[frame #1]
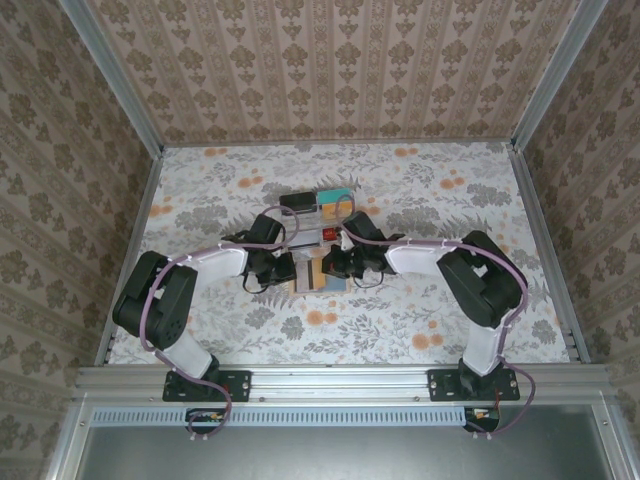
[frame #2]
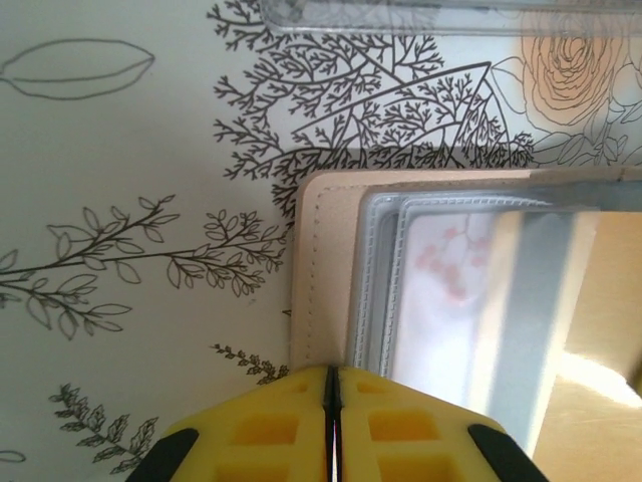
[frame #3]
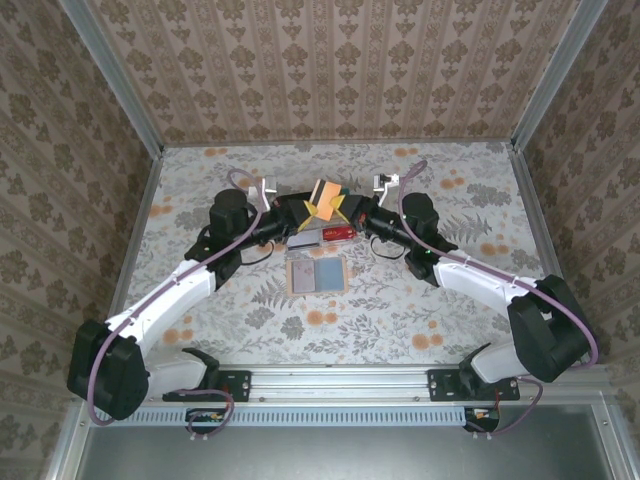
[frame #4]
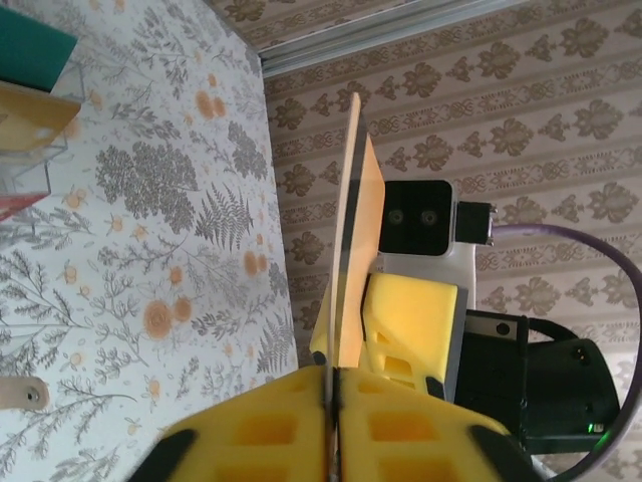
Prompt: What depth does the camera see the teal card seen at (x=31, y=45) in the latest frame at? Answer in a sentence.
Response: Looking through the camera, the teal card seen at (x=31, y=45) in the latest frame is about 20.3 cm away.

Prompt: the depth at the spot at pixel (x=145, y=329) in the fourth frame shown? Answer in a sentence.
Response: The z-distance from the camera to the spot at pixel (x=145, y=329) in the fourth frame shown is 38.3 cm.

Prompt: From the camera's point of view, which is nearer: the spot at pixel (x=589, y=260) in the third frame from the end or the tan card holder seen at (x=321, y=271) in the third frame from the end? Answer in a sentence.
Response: Looking at the spot at pixel (x=589, y=260) in the third frame from the end and the tan card holder seen at (x=321, y=271) in the third frame from the end, the camera sits closer to the tan card holder seen at (x=321, y=271) in the third frame from the end.

